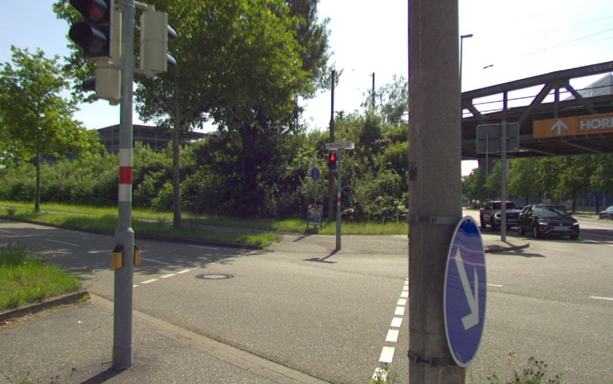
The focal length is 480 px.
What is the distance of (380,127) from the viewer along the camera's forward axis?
33860 mm

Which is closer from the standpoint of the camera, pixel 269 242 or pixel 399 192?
pixel 269 242

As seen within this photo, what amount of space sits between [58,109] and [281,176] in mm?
16445

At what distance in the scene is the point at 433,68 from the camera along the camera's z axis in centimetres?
197

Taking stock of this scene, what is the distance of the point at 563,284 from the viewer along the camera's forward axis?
32.8 feet

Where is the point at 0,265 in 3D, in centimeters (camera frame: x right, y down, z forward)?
(-511, 119, 784)

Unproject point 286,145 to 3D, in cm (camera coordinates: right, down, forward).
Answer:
(-145, -308, 3317)

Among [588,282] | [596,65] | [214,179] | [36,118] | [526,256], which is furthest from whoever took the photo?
[214,179]

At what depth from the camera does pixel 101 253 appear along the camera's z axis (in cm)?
1359

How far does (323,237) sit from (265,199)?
1178cm

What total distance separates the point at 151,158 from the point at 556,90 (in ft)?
131

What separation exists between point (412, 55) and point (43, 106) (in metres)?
35.3

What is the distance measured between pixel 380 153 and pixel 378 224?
7823 mm

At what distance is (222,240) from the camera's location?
654 inches

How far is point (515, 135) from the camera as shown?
1930 centimetres

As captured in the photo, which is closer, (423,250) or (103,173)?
(423,250)

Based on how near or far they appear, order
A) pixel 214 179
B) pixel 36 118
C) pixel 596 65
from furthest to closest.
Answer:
pixel 214 179, pixel 36 118, pixel 596 65

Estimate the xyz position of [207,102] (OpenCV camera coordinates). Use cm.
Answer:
(-417, -362, 1994)

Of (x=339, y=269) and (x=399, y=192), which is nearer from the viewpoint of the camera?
(x=339, y=269)

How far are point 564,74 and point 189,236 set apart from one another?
22921 mm

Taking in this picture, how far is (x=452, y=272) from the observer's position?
11814mm

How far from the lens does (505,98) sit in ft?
99.6

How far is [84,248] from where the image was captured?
14.8 metres
